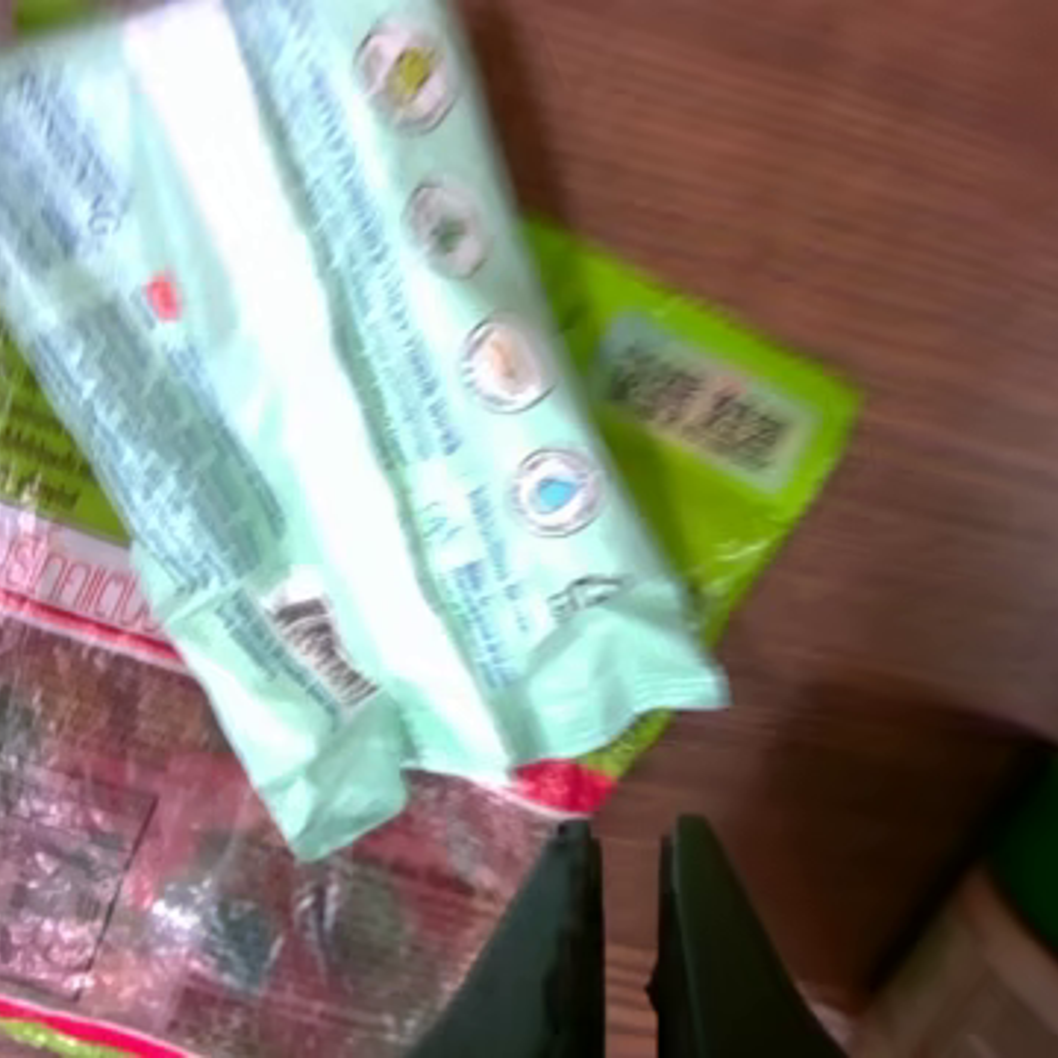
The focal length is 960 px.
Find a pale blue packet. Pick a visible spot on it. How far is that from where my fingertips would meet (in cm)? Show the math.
Where the fingertips would meet: at (627, 869), depth ≈ 9.5 cm
Pale blue packet: at (207, 166), depth ≈ 12.6 cm
Ahead = object depth − fingertip depth = 12.6 − 9.5 = 3.1 cm
Right of the fingertips ≈ -5.6 cm
Down from the fingertips ≈ -8.2 cm
Straight-line distance = √(ahead² + right² + down²) = √(3.1² + (-5.6)² + (-8.2)²) = 10.4 cm
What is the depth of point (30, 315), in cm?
12.8
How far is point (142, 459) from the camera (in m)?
0.134
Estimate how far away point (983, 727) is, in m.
0.197
